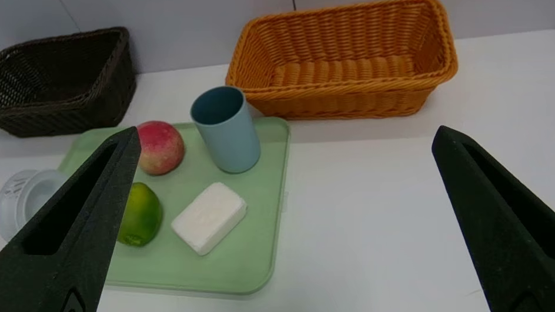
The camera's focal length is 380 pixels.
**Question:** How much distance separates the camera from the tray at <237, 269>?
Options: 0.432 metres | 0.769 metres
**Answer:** 0.432 metres

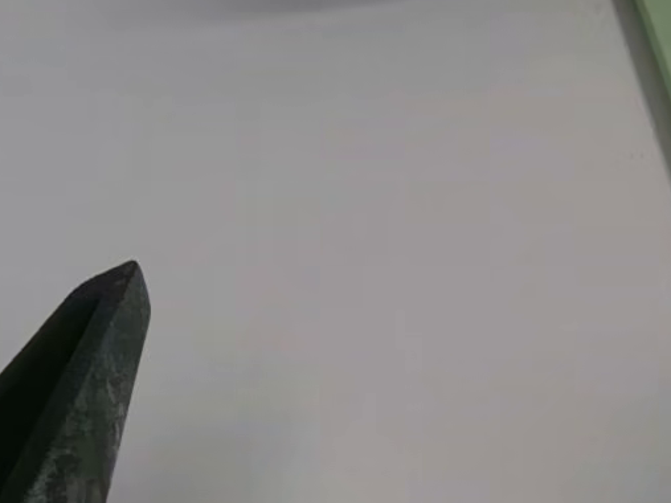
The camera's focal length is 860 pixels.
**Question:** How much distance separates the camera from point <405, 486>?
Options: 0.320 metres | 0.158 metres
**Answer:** 0.320 metres

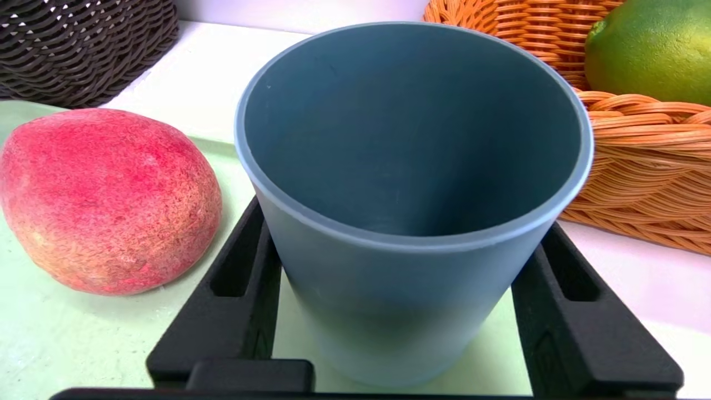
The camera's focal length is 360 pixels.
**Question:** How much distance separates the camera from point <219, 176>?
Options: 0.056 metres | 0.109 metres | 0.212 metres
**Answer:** 0.212 metres

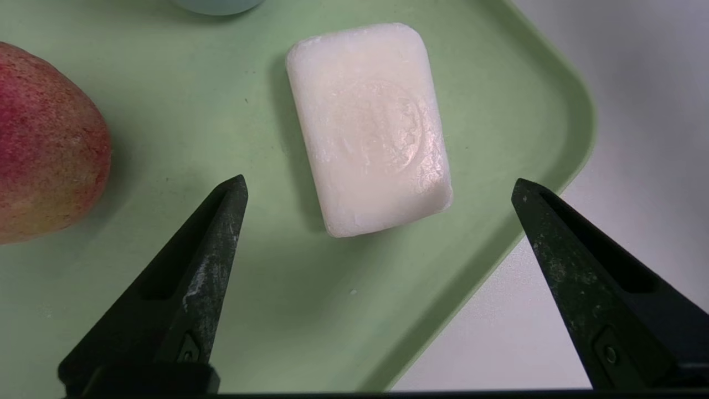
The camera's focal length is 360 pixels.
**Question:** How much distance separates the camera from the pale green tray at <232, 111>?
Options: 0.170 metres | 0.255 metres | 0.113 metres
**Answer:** 0.170 metres

